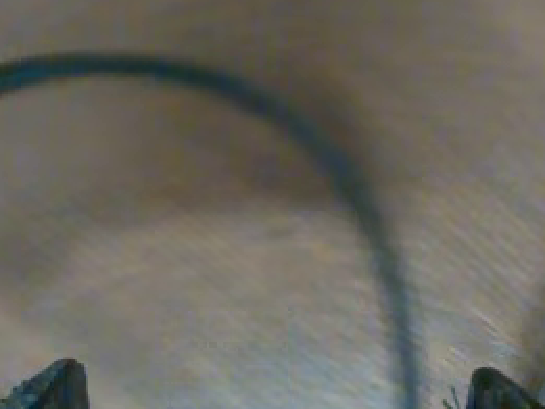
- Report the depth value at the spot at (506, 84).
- 13.3 centimeters
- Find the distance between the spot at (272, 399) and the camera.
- 13.0 centimeters
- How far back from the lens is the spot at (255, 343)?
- 12.9 centimeters
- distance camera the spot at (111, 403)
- 12.5 centimeters
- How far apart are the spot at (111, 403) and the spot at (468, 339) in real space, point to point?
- 6.9 centimeters
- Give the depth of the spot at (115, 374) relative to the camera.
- 12.5 centimeters
